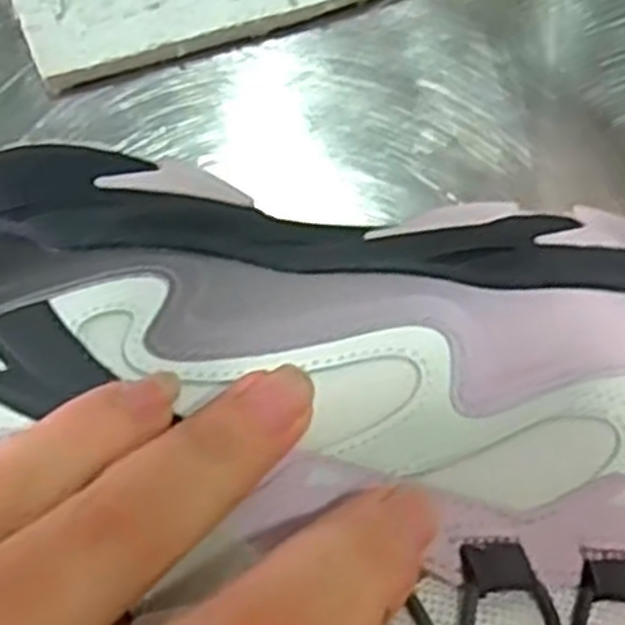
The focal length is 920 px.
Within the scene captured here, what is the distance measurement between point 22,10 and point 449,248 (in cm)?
16.6

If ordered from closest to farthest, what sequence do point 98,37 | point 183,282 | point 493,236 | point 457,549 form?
point 457,549
point 183,282
point 493,236
point 98,37

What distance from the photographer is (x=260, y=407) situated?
0.16 meters

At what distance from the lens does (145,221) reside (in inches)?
8.18

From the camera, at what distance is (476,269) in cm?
20.3

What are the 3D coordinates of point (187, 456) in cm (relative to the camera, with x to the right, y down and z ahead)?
(-2.0, 2.2, 14.8)

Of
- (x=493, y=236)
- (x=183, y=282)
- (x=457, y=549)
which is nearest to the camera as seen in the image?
(x=457, y=549)

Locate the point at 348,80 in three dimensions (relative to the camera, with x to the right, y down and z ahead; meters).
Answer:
(0.012, -0.079, 0.309)

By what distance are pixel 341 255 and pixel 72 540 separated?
0.326 feet

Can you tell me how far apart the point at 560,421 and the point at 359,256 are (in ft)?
0.18

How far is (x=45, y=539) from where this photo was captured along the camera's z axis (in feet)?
0.41

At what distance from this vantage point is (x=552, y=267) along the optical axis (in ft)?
0.67

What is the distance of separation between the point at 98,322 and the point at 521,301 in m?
0.09

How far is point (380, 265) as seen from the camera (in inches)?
7.97

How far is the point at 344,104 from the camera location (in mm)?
310

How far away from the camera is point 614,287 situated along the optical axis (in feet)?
0.67

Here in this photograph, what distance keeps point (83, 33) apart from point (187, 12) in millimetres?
34

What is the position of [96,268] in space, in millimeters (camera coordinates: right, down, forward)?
(-46, -9, 194)

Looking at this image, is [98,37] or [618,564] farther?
[98,37]

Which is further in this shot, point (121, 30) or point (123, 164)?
point (121, 30)

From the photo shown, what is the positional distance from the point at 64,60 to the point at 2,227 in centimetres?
9.5

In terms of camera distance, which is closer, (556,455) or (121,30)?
(556,455)

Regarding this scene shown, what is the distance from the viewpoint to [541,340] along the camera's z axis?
19.1 centimetres
